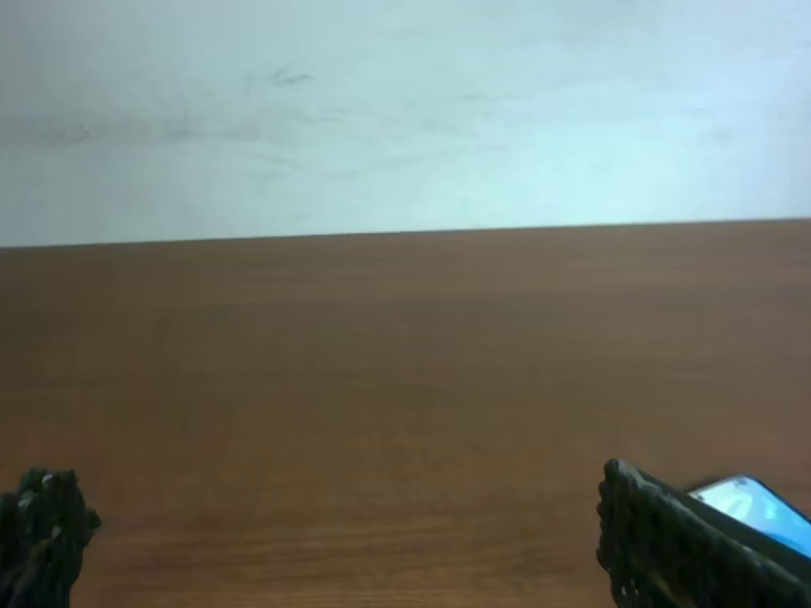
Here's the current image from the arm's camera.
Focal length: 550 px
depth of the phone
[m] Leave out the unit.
0.288
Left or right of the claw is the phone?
right
